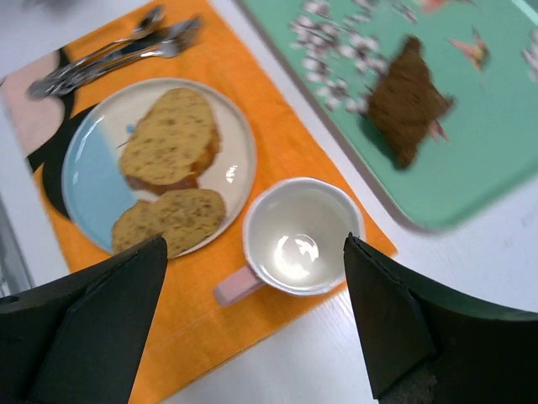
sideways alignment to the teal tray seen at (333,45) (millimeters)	81 to the right
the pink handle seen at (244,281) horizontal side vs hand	left
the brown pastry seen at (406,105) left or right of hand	right
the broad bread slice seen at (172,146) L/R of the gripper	left
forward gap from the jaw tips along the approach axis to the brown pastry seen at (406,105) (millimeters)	196
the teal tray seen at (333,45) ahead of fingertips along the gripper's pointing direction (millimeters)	318
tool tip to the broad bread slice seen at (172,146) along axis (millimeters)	176
